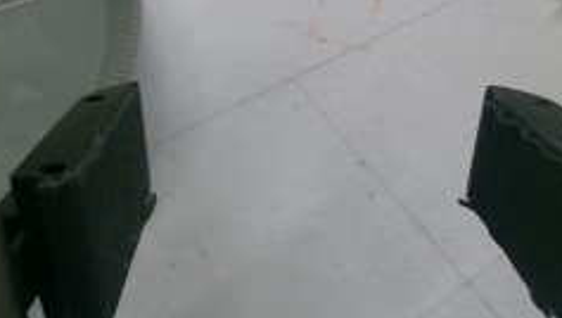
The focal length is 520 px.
From the viewpoint of this photo, the spot at <444, 96> is eight inches away.
Of the spot at <22, 233> and the spot at <375, 145>, the more remote from the camera is the spot at <375, 145>.
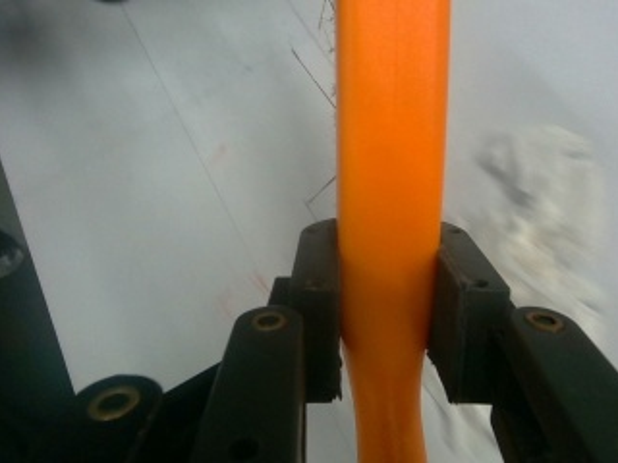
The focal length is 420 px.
From the viewpoint of this photo, the spot at <460, 328> is three inches away.
Of the spot at <512, 224> and the spot at <87, 257>, the more remote from the camera is the spot at <87, 257>.
